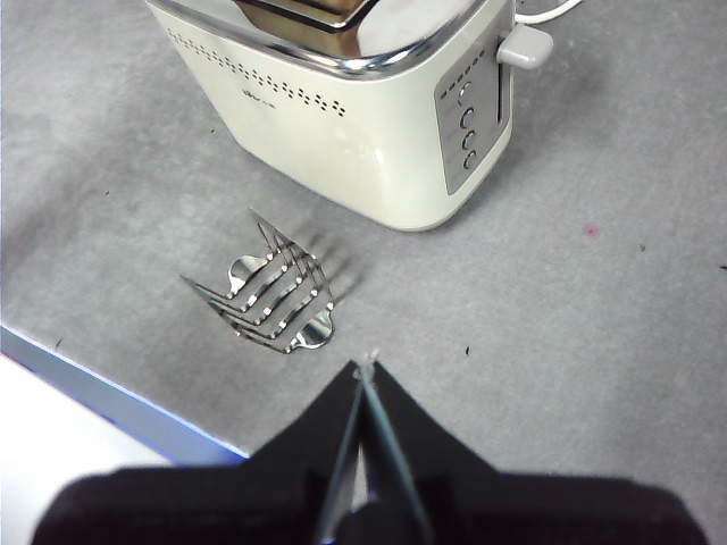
**The point at column 592, row 341 vs the point at column 340, row 417, which is nearer the lens?**
The point at column 340, row 417.

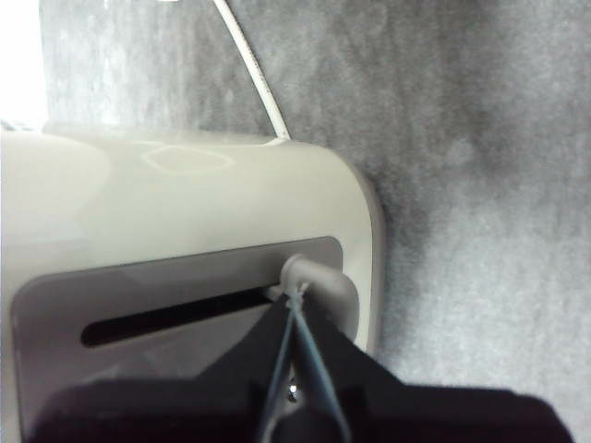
**The button at column 319, row 281 vs the point at column 487, row 324, which is nearer the lens?**
The button at column 319, row 281.

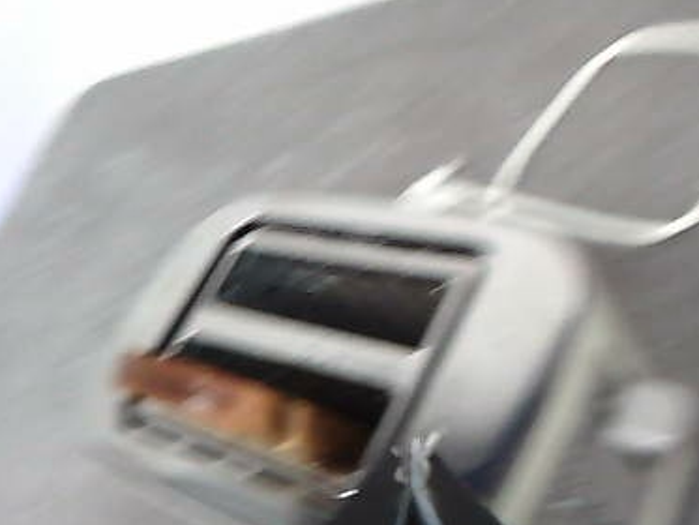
**The point at column 578, row 510 vs the point at column 36, row 34, which is nearer the lens?**
The point at column 578, row 510.

